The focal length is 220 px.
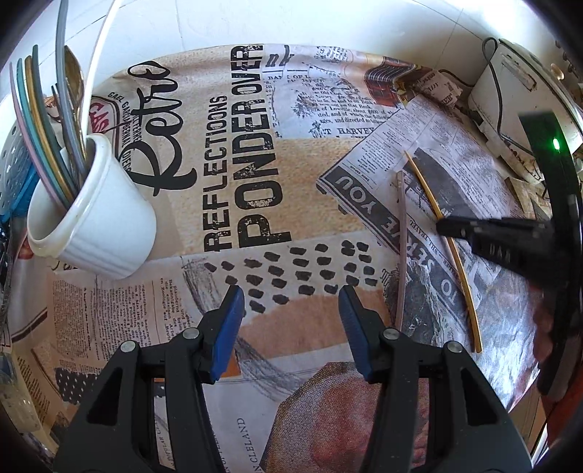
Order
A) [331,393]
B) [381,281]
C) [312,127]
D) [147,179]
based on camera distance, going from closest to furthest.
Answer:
[331,393], [381,281], [147,179], [312,127]

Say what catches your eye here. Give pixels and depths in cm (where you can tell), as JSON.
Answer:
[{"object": "cloth", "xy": [445, 87], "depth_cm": 25.3}, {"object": "dark cable", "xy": [499, 95]}, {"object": "blue perforated rack", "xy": [15, 171]}, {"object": "yellow stick", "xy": [425, 186], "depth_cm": 20.3}, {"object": "white ribbed cup", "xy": [106, 226], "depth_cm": 10.2}, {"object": "pink stick", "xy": [402, 237], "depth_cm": 18.4}]

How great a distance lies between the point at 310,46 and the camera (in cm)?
22.1

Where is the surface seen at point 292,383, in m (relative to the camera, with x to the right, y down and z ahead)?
(0.001, 0.107, 0.135)

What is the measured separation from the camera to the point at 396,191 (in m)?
0.203

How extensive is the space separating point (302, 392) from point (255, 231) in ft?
0.426

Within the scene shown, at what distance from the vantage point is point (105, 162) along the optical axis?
91mm

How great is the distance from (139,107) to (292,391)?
0.390 m

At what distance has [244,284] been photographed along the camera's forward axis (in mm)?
160

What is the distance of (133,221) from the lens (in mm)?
132

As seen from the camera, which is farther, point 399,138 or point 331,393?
point 399,138

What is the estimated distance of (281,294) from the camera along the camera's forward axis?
0.159 m

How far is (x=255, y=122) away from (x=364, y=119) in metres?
0.132

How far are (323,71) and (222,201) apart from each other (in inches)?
10.30

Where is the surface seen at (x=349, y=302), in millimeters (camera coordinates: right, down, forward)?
(28, 33, 102)

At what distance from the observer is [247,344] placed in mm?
144

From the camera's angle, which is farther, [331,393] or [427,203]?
[427,203]

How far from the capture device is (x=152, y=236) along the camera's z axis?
0.161 m
